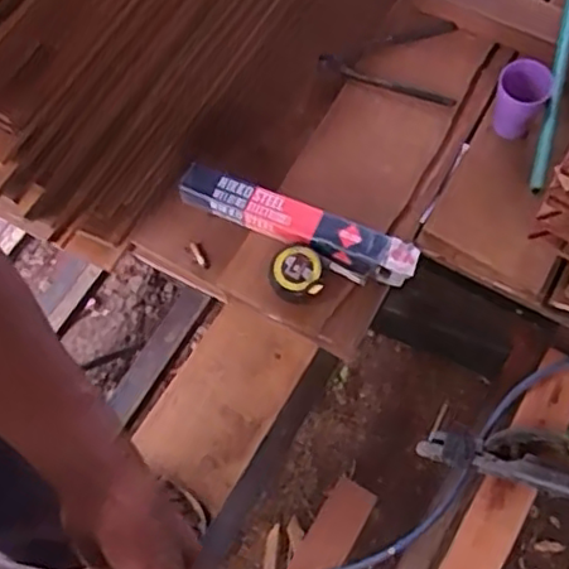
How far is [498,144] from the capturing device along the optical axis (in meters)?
1.099

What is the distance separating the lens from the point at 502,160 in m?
1.093

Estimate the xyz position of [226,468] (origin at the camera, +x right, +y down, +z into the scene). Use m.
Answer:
(-0.092, 0.292, 1.211)

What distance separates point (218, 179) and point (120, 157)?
162mm

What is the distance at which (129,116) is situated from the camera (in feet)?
3.579

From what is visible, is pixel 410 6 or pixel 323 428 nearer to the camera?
pixel 410 6

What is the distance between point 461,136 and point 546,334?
0.321m

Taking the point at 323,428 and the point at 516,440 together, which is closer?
the point at 516,440

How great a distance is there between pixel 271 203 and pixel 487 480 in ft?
1.517

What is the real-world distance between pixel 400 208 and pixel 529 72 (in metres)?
0.260

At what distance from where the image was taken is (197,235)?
42.45 inches

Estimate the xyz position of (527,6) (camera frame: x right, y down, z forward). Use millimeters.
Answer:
(367, -418, 1133)

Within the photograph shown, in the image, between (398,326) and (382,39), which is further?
(398,326)

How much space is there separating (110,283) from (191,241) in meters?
0.768

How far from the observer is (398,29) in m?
1.177

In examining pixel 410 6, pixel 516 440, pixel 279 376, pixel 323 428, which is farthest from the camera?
pixel 323 428

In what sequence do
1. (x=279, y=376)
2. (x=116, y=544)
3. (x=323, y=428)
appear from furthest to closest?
(x=323, y=428), (x=279, y=376), (x=116, y=544)

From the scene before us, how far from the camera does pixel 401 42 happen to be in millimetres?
1172

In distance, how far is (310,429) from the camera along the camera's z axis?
1717mm

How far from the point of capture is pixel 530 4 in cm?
113.5

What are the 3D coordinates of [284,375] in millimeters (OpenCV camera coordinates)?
(0, 153, 1284)

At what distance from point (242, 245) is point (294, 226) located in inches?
3.14

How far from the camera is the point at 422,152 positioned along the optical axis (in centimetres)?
113.7
